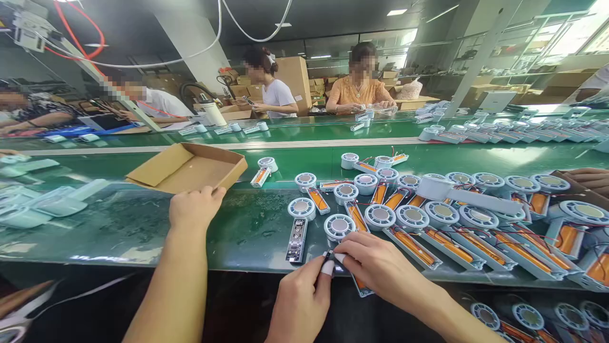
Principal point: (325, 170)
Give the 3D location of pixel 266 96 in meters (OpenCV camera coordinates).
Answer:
(-0.542, -0.913, 1.390)

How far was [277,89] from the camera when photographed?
1.23 metres

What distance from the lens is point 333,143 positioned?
1.18 meters

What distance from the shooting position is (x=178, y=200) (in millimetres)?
323

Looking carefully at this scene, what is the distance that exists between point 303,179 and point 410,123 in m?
1.38

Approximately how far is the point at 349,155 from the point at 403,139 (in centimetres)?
40.2

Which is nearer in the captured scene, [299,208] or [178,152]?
[299,208]

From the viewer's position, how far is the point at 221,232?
351mm

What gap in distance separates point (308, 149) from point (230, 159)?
2.726ft

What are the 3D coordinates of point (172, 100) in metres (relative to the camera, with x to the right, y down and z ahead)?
(-1.422, -0.878, 1.405)

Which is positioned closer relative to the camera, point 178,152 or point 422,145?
point 178,152

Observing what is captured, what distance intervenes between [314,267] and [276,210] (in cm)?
21.0

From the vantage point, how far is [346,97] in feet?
3.67

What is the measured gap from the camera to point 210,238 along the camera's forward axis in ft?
1.12

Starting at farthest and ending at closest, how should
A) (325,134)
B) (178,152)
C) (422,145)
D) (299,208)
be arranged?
(325,134)
(422,145)
(178,152)
(299,208)

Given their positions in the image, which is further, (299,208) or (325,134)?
(325,134)

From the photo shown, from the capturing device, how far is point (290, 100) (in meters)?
1.29

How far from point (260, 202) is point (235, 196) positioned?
0.10m

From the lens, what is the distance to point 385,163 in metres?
0.47

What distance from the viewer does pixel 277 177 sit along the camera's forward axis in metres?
0.59

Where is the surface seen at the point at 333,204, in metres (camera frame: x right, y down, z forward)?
(0.024, 0.123, 0.418)

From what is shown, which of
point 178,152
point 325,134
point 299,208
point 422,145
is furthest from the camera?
point 325,134

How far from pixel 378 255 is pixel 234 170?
44.9 centimetres
